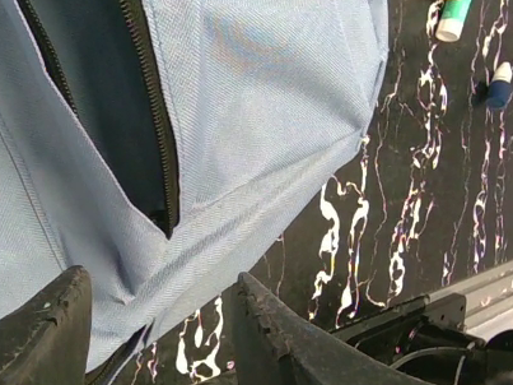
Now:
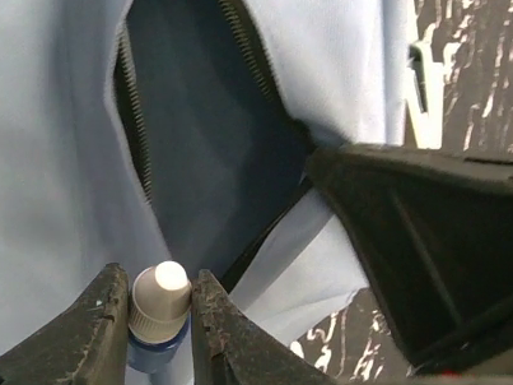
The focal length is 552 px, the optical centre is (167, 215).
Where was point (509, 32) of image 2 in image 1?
out of view
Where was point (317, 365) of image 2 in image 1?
[355, 218]
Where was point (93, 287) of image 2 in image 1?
on the gripper
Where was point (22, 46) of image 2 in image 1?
out of view
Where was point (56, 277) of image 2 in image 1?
[10, 209]
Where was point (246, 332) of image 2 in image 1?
on the gripper
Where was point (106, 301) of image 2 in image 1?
on the gripper
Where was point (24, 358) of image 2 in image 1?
on the gripper
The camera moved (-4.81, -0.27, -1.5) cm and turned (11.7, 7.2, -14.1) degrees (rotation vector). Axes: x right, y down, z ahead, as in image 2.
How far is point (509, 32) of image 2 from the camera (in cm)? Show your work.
In image 1: out of view, so can't triangulate
Depth by eye: about 63.9 cm
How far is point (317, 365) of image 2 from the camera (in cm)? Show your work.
In image 1: (355, 218)
Lens distortion: small
Corrected for the turn = (355, 218) rotated by (-11.7, -7.2, 14.1) degrees = (265, 367)
Disparity in x = 265 - 317 = -52 px
Pixels from centre = 265 - 167 = 98 px
Depth = (focal length * move right - pixels from centre * move ahead) / disparity = (552 * (-4.81) - 98 * (-1.5)) / (-52) = (-2655.12 - (-147)) / (-52) = -2508.12 / (-52) = 48.2 cm
